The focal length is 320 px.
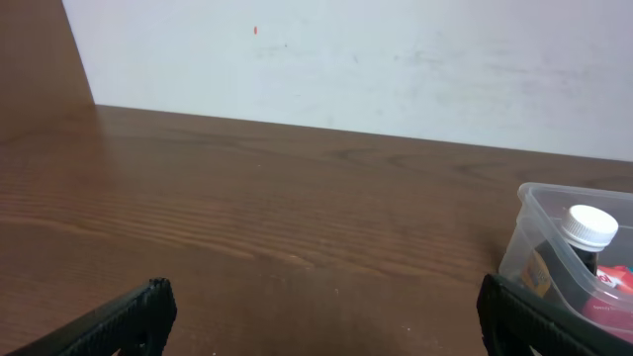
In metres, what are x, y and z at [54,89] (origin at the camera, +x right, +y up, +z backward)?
(-0.478, 0.161, -0.575)

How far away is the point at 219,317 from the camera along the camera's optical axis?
0.884 feet

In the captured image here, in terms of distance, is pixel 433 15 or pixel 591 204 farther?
pixel 433 15

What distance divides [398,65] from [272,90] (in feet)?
0.747

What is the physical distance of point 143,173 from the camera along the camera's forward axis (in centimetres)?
45.3

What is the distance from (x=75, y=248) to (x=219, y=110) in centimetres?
37.2

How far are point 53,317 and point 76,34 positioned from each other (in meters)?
0.553

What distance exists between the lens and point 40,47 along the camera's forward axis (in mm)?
541

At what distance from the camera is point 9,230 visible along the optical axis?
0.341 metres

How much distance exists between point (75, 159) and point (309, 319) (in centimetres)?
43.4

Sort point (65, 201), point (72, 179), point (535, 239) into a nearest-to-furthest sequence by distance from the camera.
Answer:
point (535, 239) < point (65, 201) < point (72, 179)

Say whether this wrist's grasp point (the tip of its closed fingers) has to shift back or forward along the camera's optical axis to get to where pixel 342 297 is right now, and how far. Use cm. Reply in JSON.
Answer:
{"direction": "forward", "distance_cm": 19.9}

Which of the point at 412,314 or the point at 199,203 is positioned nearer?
the point at 412,314

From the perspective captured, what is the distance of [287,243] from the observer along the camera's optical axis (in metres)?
0.350

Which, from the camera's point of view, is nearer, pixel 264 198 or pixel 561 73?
pixel 264 198

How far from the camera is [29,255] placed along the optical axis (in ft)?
1.033

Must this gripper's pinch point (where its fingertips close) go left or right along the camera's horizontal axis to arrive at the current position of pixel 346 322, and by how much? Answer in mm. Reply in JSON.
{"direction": "right", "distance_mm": 24}

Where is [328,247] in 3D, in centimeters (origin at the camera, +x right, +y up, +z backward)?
(1.1, -7.5, -34.7)

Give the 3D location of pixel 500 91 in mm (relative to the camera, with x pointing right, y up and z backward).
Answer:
(308, 147, -540)

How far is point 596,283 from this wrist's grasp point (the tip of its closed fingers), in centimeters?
20.2

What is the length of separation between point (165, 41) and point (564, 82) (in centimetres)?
68.5

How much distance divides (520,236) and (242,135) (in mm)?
448

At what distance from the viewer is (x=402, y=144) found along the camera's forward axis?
57.9 cm

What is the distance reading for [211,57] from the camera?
22.76 inches

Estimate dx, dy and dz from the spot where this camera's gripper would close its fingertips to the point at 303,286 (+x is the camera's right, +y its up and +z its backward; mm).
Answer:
(-14, -68, -207)

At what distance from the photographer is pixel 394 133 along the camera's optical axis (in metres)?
0.606

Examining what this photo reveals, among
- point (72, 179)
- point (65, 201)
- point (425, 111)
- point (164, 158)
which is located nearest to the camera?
point (65, 201)
